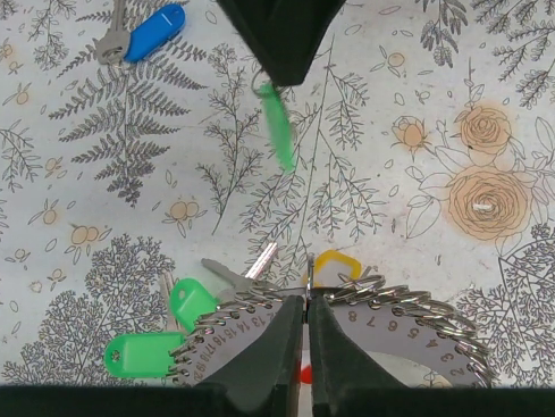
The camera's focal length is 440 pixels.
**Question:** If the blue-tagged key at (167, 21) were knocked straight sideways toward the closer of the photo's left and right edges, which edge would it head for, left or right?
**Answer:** Left

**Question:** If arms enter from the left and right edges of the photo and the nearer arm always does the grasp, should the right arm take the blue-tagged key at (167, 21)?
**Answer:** No

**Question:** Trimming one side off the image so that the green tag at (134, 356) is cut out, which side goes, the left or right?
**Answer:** Left

